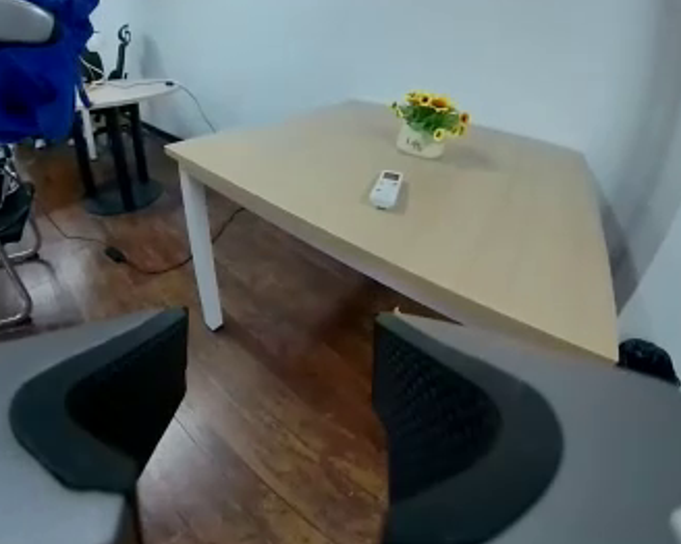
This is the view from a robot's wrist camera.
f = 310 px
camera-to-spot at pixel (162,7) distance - 1529 mm.
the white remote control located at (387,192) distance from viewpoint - 525 mm.
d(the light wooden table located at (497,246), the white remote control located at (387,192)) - 195 mm.
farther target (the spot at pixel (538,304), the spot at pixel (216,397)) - The spot at pixel (216,397).
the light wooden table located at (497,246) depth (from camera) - 460 mm.
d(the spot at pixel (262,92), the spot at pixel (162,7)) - 1310 mm.
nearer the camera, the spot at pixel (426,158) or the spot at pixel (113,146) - The spot at pixel (426,158).
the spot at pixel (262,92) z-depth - 1487 mm.
